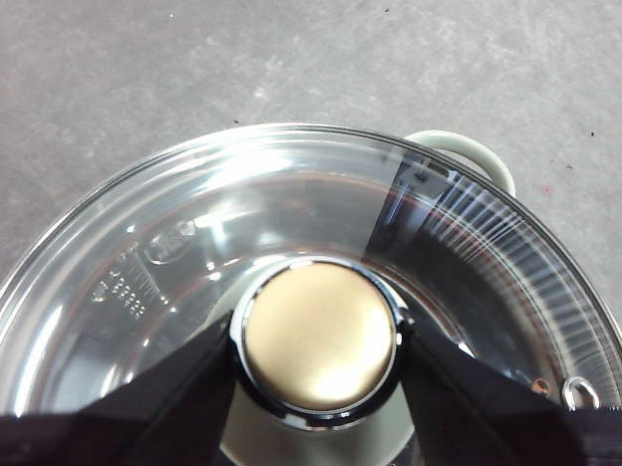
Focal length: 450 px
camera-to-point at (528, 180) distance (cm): 38.7
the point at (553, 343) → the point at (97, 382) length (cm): 18.9
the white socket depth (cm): not found
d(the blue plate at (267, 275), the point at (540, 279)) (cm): not in view
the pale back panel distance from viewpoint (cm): not visible
